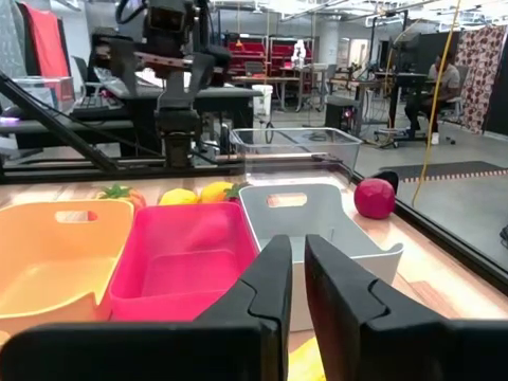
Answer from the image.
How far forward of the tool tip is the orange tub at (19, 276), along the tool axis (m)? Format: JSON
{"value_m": 0.224}
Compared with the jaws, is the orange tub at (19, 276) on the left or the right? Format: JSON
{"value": "left"}
